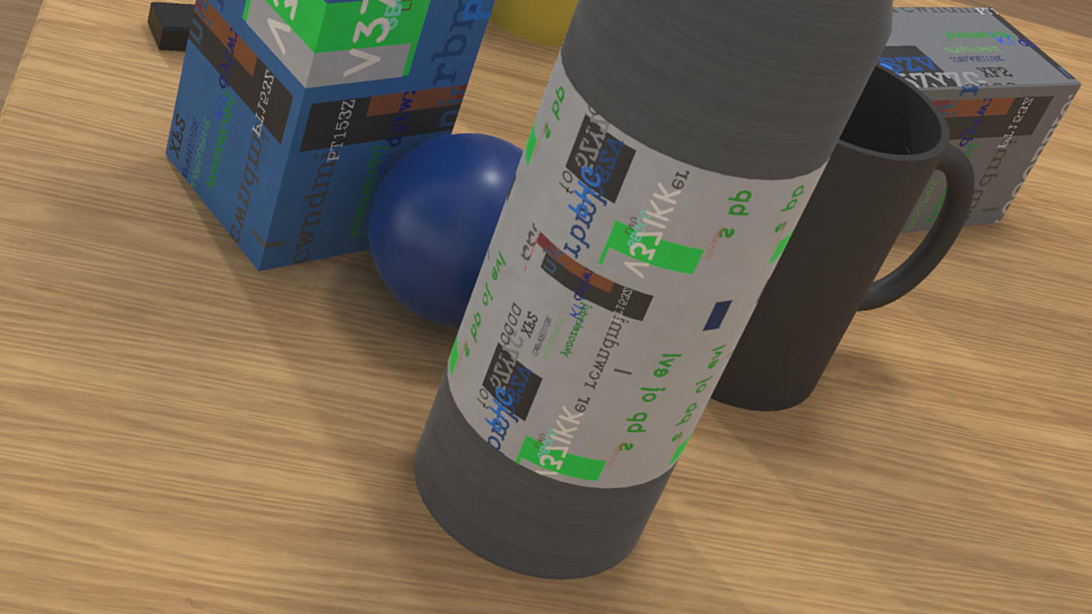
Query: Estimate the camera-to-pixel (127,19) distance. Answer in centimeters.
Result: It's 64.7 cm away.
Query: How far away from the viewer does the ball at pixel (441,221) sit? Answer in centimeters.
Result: I'd say 51.3 cm.
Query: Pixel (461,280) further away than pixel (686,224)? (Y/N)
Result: Y
